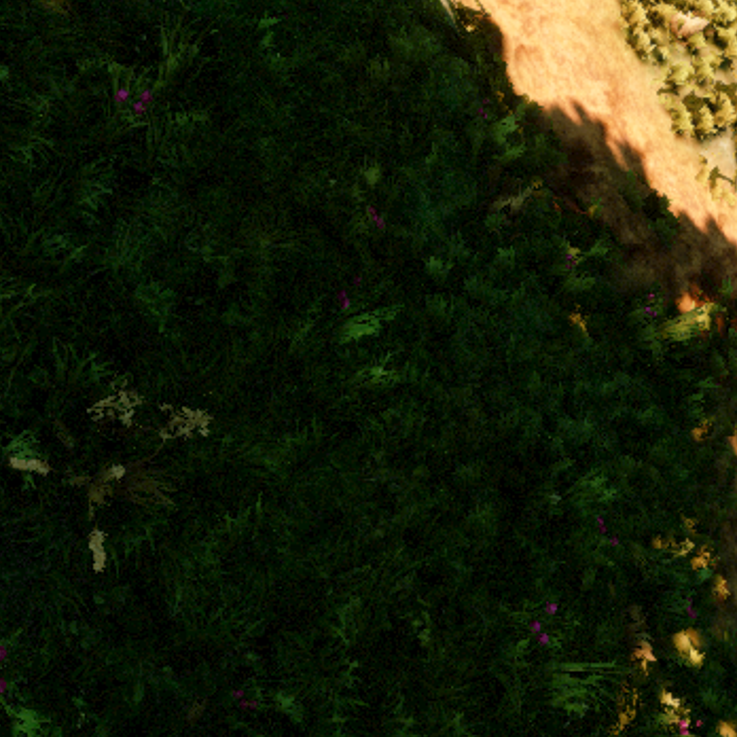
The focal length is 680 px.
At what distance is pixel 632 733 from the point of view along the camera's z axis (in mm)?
3697

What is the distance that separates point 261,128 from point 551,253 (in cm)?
261

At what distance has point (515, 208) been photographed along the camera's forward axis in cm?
466

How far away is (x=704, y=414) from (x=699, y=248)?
2.14m

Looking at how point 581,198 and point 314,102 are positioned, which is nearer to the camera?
point 314,102

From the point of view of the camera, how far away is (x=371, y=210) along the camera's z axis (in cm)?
350

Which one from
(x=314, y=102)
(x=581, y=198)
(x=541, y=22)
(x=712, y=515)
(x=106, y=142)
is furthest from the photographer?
(x=541, y=22)

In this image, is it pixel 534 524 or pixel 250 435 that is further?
pixel 534 524

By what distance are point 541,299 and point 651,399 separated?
152 centimetres

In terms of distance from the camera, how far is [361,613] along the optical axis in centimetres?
284

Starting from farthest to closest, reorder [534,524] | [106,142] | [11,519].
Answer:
[534,524]
[106,142]
[11,519]

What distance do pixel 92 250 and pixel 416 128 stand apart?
7.43 feet

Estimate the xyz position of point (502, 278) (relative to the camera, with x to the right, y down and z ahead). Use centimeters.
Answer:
(92, -61, 460)

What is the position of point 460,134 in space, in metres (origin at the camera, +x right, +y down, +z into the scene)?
(0.62, -1.56, 4.59)

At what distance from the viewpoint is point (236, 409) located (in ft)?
9.47

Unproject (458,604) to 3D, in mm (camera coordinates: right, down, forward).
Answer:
(419, 1092, 3086)

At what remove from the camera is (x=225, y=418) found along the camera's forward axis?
2854 millimetres

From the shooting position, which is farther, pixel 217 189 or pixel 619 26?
pixel 619 26

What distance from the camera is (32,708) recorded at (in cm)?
232

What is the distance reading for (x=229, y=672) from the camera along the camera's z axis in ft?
8.74

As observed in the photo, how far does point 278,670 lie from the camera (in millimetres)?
2757

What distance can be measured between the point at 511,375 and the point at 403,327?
1.03 metres

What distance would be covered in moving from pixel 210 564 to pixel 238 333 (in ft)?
3.18
